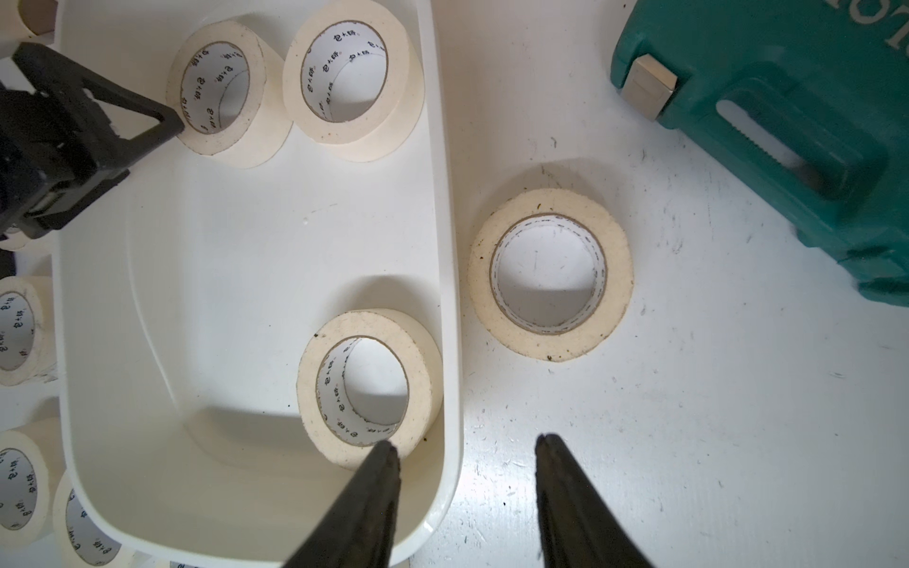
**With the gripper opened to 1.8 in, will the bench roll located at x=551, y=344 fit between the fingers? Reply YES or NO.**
NO.

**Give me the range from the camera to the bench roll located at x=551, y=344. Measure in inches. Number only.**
8.8

